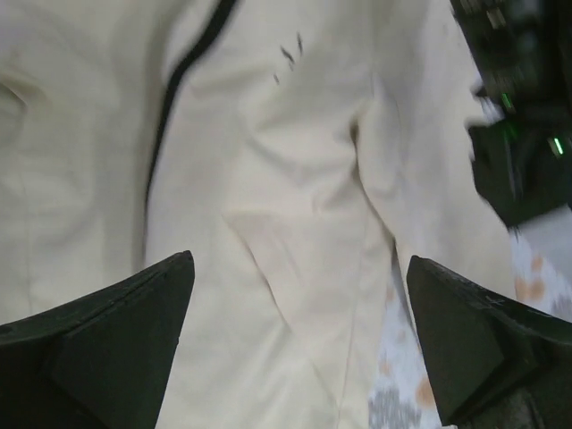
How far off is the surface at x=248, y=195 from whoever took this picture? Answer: 35.2 cm
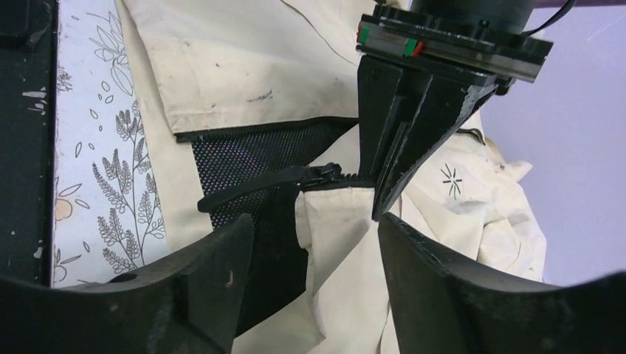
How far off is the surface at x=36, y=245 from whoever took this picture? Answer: 13.5 cm
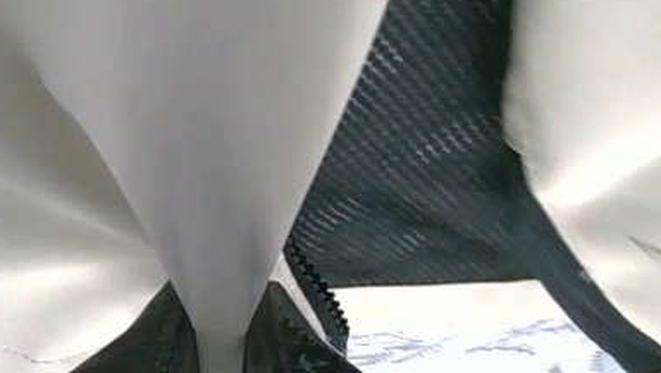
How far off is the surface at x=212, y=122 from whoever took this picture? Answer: 14.2 cm
